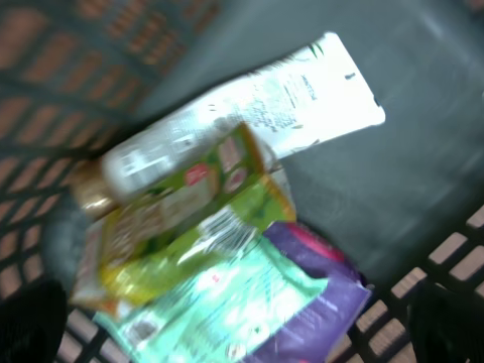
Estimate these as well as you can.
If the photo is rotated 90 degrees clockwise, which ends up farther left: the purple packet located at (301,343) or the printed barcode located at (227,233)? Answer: the purple packet
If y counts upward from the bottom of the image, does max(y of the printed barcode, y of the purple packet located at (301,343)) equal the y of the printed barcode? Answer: yes
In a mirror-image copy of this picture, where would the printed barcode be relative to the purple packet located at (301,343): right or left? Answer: right
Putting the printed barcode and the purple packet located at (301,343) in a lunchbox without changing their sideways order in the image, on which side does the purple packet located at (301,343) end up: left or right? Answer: right
